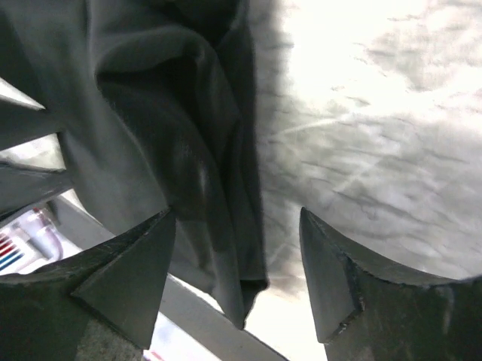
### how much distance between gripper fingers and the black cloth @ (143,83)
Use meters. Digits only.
0.08

